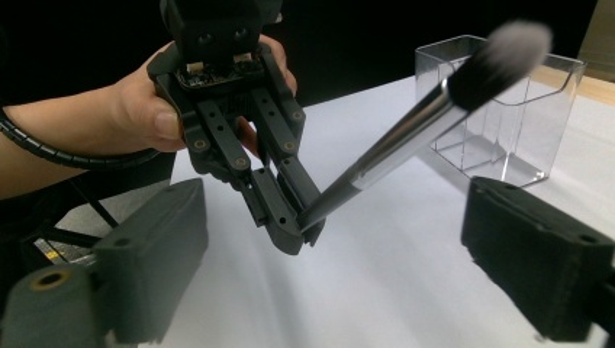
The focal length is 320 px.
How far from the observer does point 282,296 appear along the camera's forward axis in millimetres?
232

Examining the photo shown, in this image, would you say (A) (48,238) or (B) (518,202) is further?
(A) (48,238)

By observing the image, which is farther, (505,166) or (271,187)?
(505,166)

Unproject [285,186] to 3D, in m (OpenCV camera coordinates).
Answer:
(-0.011, 0.006, 0.153)

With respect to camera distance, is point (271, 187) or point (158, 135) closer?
point (271, 187)

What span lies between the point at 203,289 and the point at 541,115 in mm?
289

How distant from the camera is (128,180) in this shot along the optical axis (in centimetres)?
156.9

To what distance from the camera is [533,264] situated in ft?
0.205

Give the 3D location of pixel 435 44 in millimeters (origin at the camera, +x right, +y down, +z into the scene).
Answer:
(126, -126, 305)

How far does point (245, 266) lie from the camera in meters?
0.263

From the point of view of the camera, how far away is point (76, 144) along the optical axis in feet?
0.761

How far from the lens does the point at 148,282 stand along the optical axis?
6.5 centimetres

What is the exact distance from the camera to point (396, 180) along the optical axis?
0.311 m

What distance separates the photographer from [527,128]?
0.233 meters

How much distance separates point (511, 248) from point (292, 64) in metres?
0.887

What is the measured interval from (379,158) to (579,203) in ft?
0.854

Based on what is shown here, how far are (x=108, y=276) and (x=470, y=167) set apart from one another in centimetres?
28.8
